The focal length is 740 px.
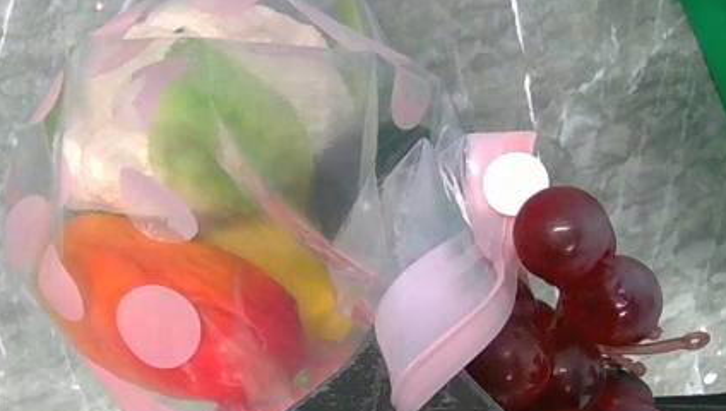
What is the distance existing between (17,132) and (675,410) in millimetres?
297

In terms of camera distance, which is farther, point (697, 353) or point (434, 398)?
point (697, 353)

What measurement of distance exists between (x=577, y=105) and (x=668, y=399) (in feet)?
0.636

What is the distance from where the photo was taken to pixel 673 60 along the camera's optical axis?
1.292 ft

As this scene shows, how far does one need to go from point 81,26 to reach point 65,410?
17.5cm

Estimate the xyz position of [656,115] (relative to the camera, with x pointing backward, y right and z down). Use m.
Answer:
(-0.392, 0.162, -0.049)

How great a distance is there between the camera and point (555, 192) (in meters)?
0.152

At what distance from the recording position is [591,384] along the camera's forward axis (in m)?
0.155

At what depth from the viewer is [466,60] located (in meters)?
0.377

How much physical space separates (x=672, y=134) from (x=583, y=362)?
27.9 cm

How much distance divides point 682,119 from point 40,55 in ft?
1.062

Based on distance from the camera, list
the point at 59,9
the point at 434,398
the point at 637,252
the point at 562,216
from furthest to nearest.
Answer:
the point at 637,252
the point at 59,9
the point at 562,216
the point at 434,398

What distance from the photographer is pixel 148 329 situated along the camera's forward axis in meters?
0.229

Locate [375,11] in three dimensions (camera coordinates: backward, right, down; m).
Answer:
(-0.370, 0.008, -0.096)

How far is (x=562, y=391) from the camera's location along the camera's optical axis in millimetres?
151

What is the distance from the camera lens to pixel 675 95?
39.4 cm

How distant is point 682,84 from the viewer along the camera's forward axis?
39.4 cm

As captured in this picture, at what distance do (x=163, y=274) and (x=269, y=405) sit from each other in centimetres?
5.1

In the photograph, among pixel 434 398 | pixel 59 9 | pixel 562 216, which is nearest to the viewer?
pixel 434 398

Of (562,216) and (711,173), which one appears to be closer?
(562,216)

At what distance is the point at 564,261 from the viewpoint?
0.487 feet

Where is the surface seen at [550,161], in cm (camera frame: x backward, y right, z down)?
(-38.4, 10.0, -2.3)
